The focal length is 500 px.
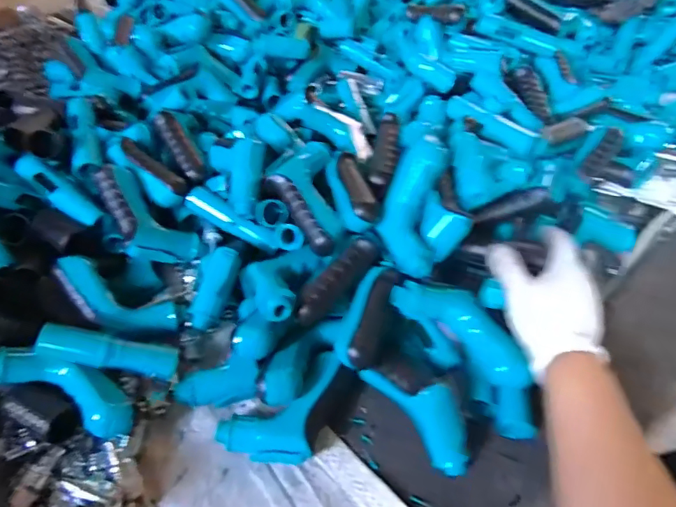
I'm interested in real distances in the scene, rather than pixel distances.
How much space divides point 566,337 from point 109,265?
0.478 metres

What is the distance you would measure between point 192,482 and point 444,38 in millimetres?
681

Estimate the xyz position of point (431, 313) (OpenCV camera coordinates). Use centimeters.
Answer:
(9.3, 6.0, 50.1)

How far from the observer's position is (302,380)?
473mm

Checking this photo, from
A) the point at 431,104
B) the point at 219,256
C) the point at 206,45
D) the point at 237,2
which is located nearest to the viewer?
the point at 219,256

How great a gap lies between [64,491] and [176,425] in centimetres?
10.3

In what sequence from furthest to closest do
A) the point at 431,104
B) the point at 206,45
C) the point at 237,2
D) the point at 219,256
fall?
the point at 237,2
the point at 206,45
the point at 431,104
the point at 219,256

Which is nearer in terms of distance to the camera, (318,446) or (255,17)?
(318,446)

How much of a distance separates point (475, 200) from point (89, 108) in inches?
19.14

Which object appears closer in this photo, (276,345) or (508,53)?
(276,345)

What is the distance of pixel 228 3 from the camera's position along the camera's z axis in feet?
2.735

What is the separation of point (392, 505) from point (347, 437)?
0.070m

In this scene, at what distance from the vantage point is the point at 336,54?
2.810 feet

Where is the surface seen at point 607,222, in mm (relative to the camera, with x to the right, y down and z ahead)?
(327, -38, 616)

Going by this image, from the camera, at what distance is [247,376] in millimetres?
471

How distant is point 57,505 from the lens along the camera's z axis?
40.4cm

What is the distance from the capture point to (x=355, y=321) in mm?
475

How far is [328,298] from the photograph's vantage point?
494mm

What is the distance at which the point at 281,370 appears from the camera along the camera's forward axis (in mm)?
446

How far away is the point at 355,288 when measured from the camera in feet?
1.682

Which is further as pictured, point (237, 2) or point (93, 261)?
point (237, 2)

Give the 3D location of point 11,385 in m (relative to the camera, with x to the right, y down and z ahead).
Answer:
(-0.293, 0.118, 0.436)

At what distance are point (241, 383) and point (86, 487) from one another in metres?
0.152
